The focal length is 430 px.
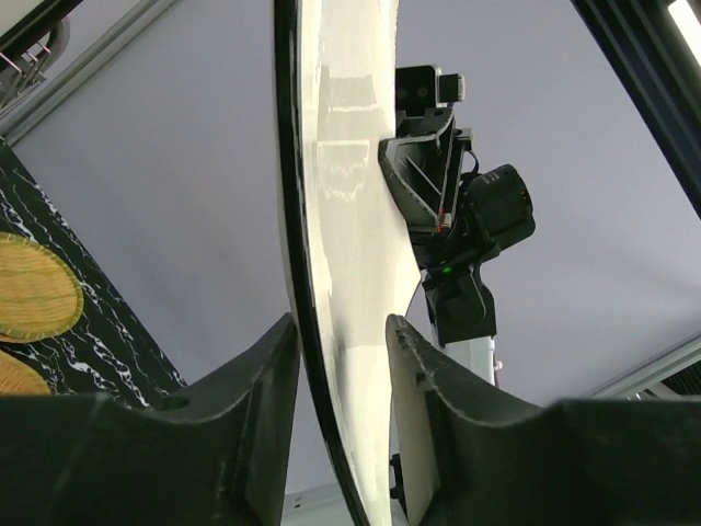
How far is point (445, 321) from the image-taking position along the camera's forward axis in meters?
0.42

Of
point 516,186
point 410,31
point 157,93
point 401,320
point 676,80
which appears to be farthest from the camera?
point 676,80

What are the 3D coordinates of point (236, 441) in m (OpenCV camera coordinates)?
(-0.016, 0.024, 0.060)

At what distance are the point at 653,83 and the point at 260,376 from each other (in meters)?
2.92

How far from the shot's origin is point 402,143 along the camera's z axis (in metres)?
0.26

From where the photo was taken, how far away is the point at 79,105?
787mm

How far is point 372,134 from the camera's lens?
220 millimetres

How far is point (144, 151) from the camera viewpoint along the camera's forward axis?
2.589 feet

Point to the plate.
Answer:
(338, 164)

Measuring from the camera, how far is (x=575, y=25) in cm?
67.9

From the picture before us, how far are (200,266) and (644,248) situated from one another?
791mm

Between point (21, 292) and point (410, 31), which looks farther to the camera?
point (410, 31)

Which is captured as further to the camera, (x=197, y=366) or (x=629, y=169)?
(x=197, y=366)

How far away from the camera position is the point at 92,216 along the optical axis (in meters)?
0.81

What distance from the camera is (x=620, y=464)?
0.03 meters

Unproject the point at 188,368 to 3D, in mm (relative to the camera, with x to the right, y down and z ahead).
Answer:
(-323, 201, 841)

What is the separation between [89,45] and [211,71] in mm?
220

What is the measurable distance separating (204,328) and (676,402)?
2.825 feet
